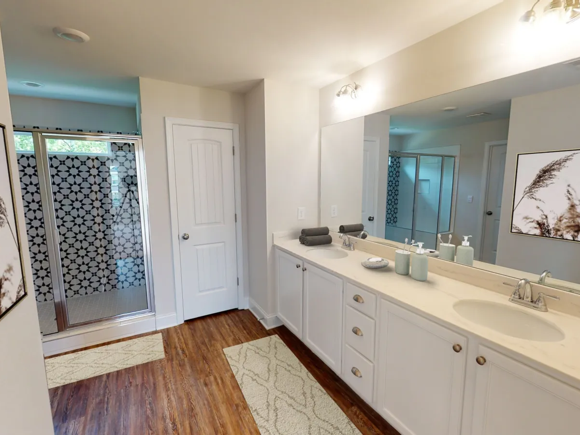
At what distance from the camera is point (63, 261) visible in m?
2.98

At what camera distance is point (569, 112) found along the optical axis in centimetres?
129

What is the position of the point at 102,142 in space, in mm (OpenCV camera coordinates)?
(-1790, -715, 2738)

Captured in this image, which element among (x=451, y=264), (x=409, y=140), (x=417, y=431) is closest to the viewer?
(x=417, y=431)

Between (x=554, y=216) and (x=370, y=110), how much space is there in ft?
4.60

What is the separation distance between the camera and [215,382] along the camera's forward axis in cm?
209

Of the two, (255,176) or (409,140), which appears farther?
(255,176)

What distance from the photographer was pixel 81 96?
309 centimetres

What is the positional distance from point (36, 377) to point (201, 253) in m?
1.78

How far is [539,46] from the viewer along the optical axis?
1361 millimetres

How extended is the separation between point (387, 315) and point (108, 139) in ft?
8.92

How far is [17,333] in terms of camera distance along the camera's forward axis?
1048 mm

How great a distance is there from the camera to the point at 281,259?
8.68 ft

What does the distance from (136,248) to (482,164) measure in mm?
3243

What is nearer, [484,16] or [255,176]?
[484,16]

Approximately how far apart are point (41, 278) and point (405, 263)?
3.50m

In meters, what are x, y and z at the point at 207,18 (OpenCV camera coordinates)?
(-0.47, -1.13, 1.62)

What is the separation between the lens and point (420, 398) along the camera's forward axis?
1.38m

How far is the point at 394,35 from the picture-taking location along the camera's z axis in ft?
5.93

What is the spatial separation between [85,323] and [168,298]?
72cm

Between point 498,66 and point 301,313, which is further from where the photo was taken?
point 301,313

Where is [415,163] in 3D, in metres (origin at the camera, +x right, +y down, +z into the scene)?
(0.97, -0.42, 2.20)

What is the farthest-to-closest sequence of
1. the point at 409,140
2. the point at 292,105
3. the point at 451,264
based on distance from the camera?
the point at 292,105, the point at 409,140, the point at 451,264
